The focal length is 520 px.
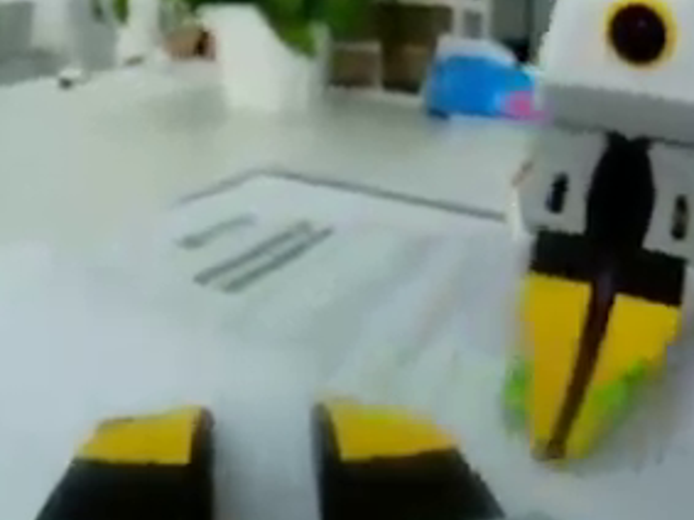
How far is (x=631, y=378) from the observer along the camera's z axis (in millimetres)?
125

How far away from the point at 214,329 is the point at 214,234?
3.60 inches

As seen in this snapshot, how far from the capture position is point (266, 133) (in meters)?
0.496

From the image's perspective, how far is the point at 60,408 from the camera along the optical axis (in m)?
0.139

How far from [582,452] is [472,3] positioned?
0.696 meters

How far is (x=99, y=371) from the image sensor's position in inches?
6.28

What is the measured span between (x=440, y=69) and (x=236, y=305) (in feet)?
1.562

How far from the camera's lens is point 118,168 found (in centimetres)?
37.3

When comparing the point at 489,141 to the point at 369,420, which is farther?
the point at 489,141

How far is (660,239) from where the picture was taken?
154 millimetres

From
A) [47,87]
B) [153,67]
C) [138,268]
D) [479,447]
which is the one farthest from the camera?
[153,67]

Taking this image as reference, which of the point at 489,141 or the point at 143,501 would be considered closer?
the point at 143,501

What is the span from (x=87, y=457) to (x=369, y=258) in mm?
178

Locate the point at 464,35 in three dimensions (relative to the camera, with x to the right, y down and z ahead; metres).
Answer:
(0.175, -0.305, 0.678)

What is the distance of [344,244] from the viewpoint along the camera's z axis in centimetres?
27.1

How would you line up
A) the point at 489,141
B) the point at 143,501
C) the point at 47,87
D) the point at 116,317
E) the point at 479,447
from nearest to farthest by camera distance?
the point at 143,501
the point at 479,447
the point at 116,317
the point at 489,141
the point at 47,87

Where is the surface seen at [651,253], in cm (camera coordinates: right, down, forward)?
(10.0, 0.2, 15.1)

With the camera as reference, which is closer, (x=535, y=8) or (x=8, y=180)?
(x=8, y=180)

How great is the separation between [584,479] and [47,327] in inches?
7.48

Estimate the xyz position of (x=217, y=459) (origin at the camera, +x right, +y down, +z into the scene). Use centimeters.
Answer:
(-3.3, 5.5, 13.3)

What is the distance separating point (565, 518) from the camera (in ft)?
0.385

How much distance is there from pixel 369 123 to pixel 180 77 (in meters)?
0.541

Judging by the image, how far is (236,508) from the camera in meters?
0.118
